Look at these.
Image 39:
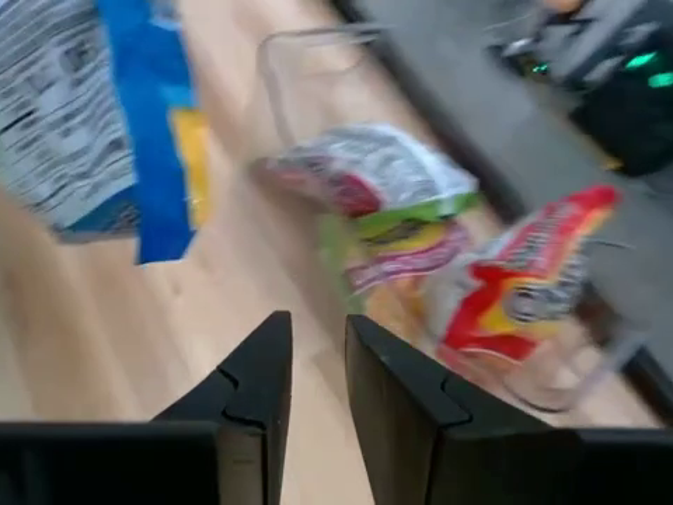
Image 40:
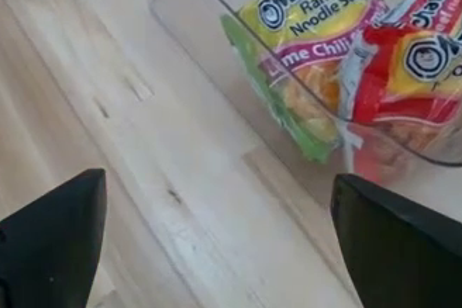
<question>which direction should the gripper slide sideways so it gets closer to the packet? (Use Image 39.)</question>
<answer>left</answer>
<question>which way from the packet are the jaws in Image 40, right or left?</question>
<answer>left</answer>
